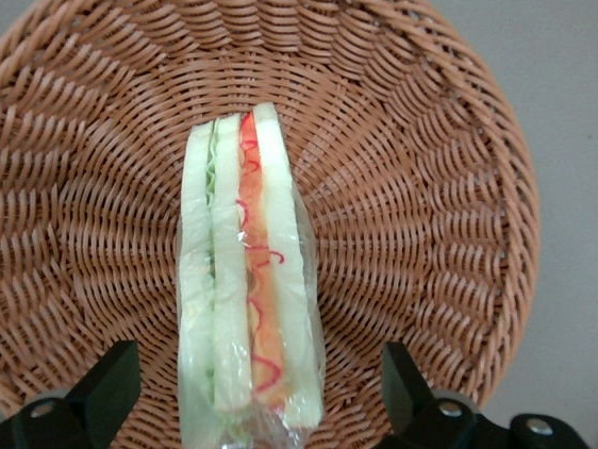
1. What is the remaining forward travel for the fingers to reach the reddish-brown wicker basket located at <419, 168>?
8.2 cm
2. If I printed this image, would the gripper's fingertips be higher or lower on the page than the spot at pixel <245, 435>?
Higher
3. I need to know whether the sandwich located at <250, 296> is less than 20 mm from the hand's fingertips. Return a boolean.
False
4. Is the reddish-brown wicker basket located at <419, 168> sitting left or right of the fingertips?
Right
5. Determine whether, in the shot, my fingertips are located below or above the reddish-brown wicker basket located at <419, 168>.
Below
